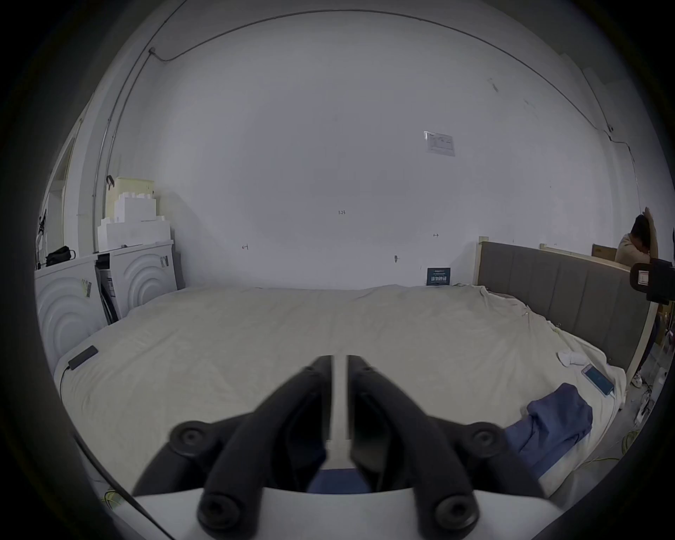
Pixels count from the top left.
Q1. From where this photo was taken, how far away is the spot at 415,197? Use cm. Leave out the unit.
A1. 113.9

Q2. How far from the camera would you say the spot at 405,109 is? Use cm. Leave out the unit.
A2. 100.9

Q3. depth from camera for the spot at 297,262
Use cm. Leave out the unit.
A3. 123.8

Q4. I want to know how far the spot at 312,234 is from the camera. Use cm. Leave out the unit.
A4. 120.3

Q5. Using depth, how far is the spot at 474,224 from the spot at 405,109? Use cm. Leave out the unit.
A5. 92.4

Q6. How far does the spot at 474,224 lie from the point of view of this shot? Use cm. Leave out the unit.
A6. 115.6

Q7. Estimate depth: the spot at 404,118. Use cm. Leave out the unit.
A7. 102.6

